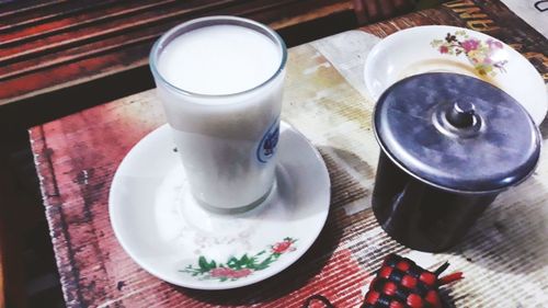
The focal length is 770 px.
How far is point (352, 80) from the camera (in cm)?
61.0
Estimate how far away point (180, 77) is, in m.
0.450
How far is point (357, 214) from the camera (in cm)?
51.4
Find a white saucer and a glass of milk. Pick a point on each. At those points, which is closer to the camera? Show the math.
White saucer: pixel (212, 235), depth ≈ 49.4 cm
Glass of milk: pixel (223, 106), depth ≈ 43.2 cm
Comparison: 43.2 < 49.4
Closer to the camera: glass of milk
